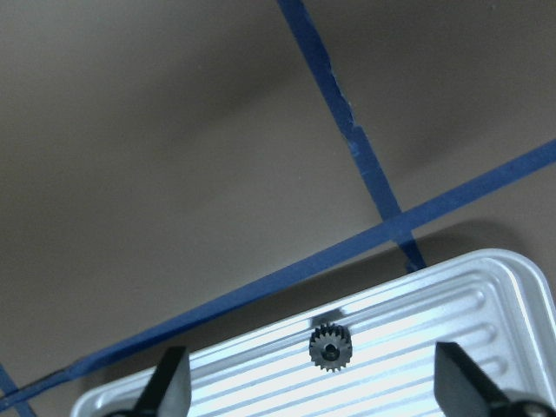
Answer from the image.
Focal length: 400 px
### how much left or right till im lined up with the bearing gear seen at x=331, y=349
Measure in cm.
1.4 centimetres right

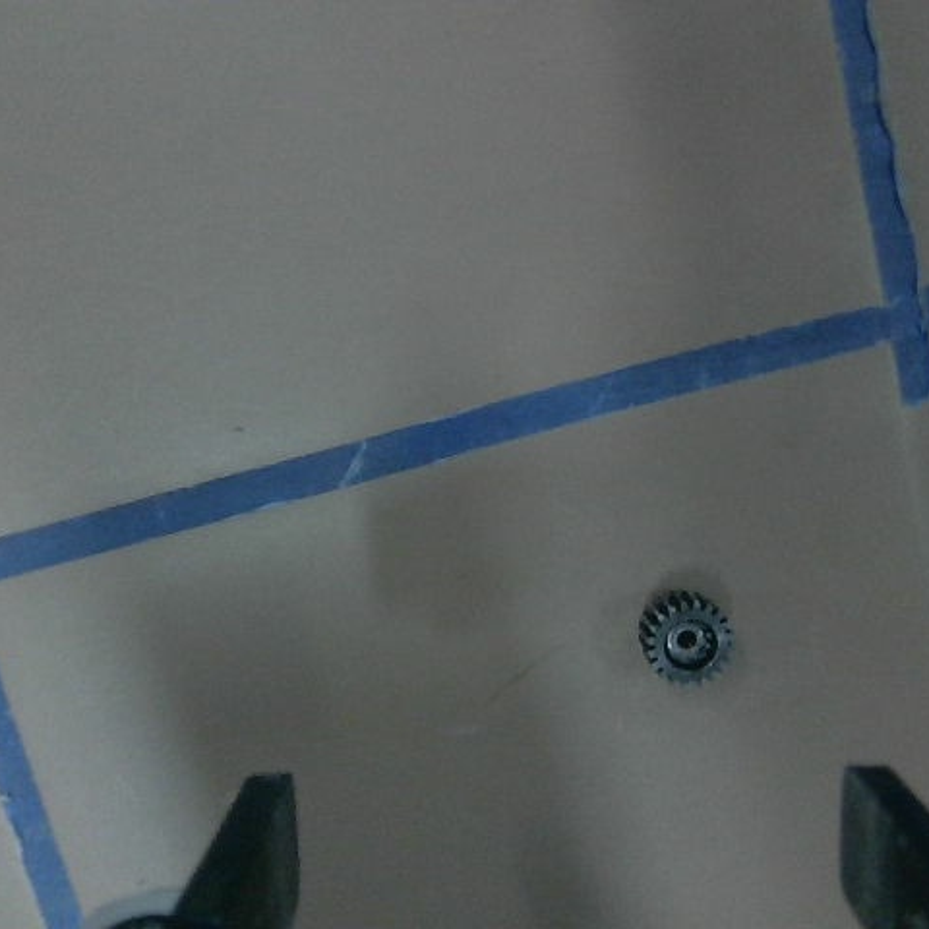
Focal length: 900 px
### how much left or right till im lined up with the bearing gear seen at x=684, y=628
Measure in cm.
3.5 centimetres right

